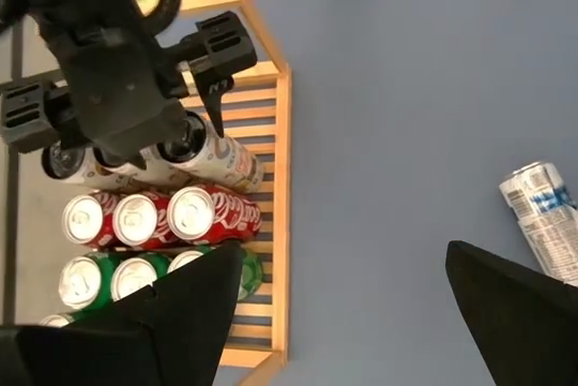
Question: Which direction, right or left, in the camera's frame, would you tell someone to slide the black lid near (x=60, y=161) so it sits level with the gripper side to side?
Answer: right

Question: Is the black lid in the direction the gripper goes when it moves left in the camera image?
Answer: yes

